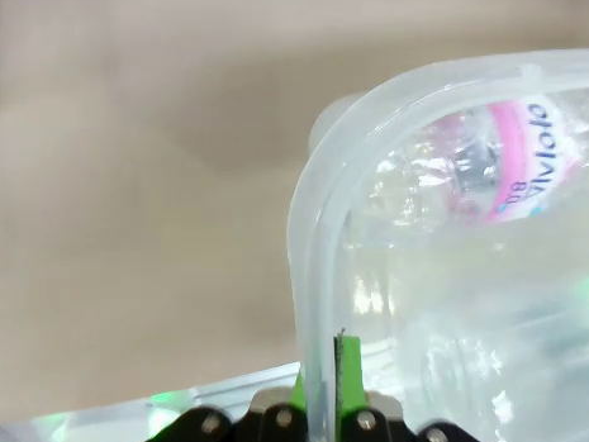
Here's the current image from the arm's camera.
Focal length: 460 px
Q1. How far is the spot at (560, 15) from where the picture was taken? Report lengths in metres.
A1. Looks like 0.323 meters.

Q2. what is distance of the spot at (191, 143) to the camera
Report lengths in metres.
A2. Close to 0.311 meters.

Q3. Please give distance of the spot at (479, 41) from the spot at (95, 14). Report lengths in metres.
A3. About 0.280 meters, straight-line.

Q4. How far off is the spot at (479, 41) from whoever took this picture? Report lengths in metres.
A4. Close to 0.322 meters.

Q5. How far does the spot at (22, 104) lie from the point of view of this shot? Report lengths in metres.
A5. Roughly 0.274 meters from the viewpoint.

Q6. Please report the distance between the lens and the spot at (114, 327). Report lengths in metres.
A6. The spot at (114, 327) sits about 0.350 meters away.

